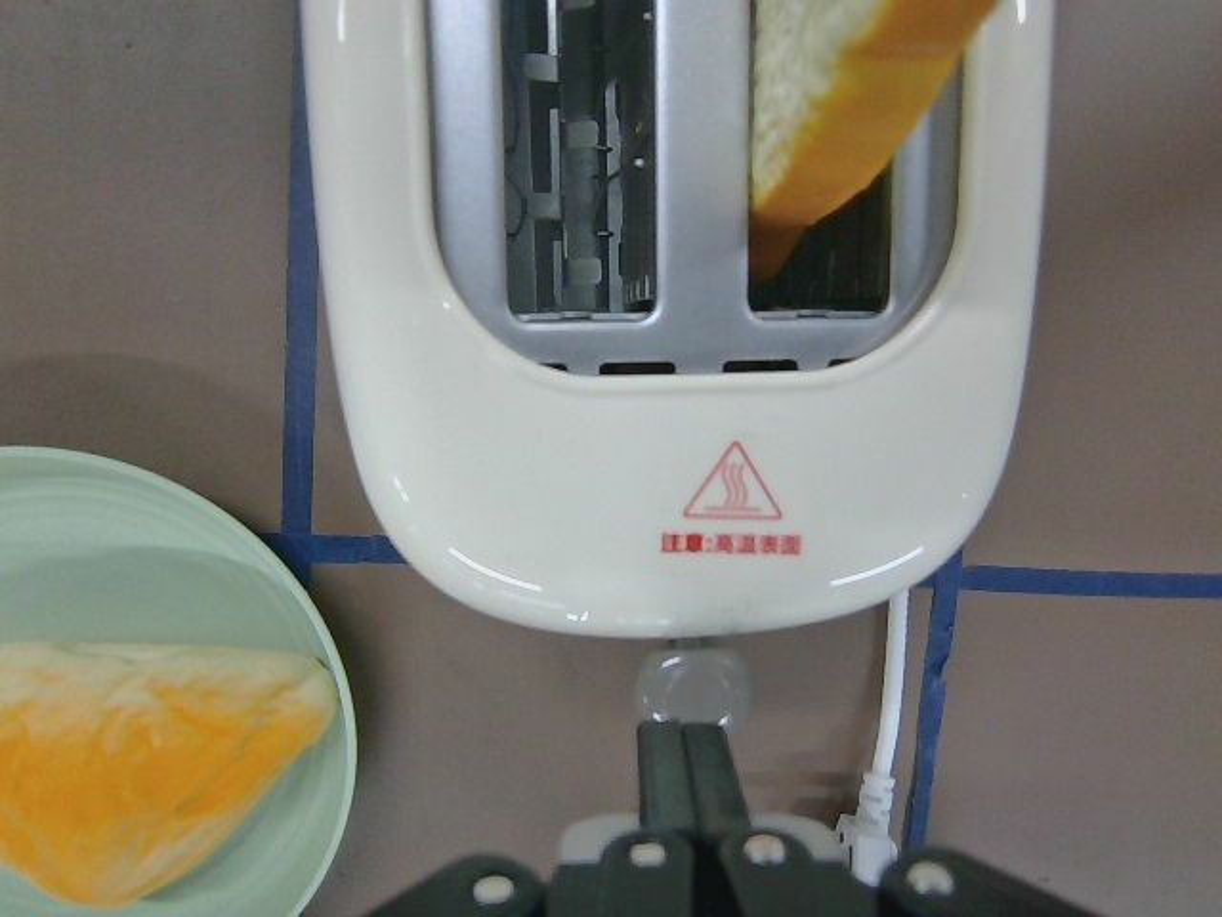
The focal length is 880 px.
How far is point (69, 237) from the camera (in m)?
0.284
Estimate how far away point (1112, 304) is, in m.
0.321
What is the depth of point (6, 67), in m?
0.275
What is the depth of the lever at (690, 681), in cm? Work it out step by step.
Physical size: about 2.3 cm
Endpoints: (640, 675), (750, 689)
Size in pixels = sqrt((750 - 640)^2 + (689 - 675)^2) = 111 px
Distance = focal length * physical size / size in pixels = 880 * 2.3 / 111 = 18.2 cm
